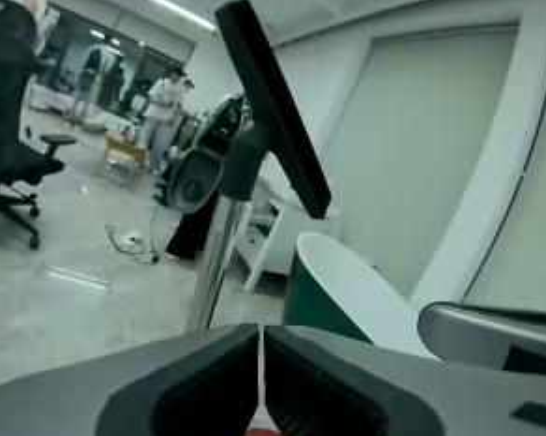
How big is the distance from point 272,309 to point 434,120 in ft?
5.97

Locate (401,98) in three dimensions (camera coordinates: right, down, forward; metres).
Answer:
(1.095, -0.991, 2.153)

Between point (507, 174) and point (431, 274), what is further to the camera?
point (431, 274)

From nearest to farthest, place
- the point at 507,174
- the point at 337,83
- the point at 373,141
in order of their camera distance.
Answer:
the point at 507,174
the point at 373,141
the point at 337,83

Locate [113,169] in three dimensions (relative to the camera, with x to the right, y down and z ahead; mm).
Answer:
(-1970, -571, 3146)

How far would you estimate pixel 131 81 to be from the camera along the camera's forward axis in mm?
4238

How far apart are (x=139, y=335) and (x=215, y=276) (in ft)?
3.71

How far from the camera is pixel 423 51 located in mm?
2041

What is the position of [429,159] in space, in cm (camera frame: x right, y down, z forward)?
(111.1, -39.2, 184.7)

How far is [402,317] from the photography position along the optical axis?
1401 mm

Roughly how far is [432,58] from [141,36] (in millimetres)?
4590

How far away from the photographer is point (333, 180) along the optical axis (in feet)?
8.46

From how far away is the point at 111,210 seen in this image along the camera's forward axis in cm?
217.4

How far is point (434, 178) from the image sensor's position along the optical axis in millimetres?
1785

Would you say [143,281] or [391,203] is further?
[391,203]

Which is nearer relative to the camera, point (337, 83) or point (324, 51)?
point (337, 83)

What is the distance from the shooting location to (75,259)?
1399 millimetres

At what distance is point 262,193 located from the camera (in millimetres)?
2276

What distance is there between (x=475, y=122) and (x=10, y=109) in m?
2.61

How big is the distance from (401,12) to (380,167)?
1535mm

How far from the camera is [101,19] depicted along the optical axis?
3.81 m

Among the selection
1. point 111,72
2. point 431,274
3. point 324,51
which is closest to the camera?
point 431,274

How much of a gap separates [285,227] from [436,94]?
154.4 cm
